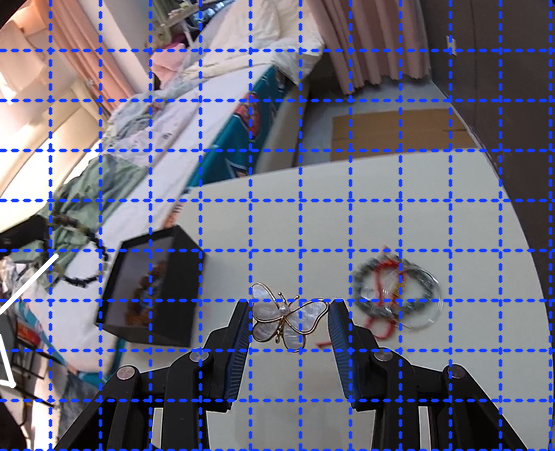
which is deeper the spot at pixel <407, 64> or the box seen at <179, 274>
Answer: The spot at pixel <407, 64>.
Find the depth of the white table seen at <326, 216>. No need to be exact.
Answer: 26 cm.
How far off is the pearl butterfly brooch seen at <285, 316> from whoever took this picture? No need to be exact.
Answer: 12 cm.
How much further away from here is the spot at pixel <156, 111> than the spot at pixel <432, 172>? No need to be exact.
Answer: 74 cm.
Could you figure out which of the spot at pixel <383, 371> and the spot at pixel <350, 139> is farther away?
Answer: The spot at pixel <350, 139>.
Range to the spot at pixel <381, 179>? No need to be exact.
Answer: 27 cm.
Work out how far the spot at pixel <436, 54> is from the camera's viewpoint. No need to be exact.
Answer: 97 cm.
